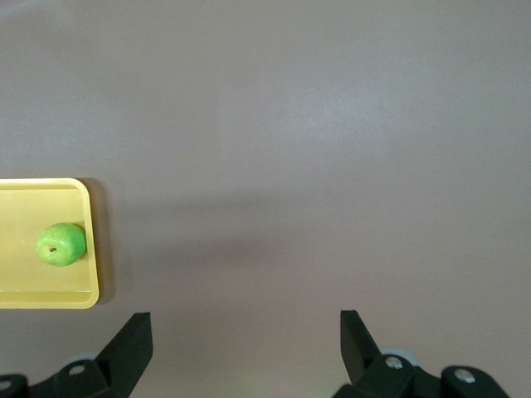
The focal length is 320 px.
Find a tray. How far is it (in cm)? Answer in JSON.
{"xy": [51, 297], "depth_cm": 65.4}
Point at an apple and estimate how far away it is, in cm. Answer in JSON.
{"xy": [61, 245], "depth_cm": 57.8}
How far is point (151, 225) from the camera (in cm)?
63.7
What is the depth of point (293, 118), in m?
0.590
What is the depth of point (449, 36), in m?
0.554
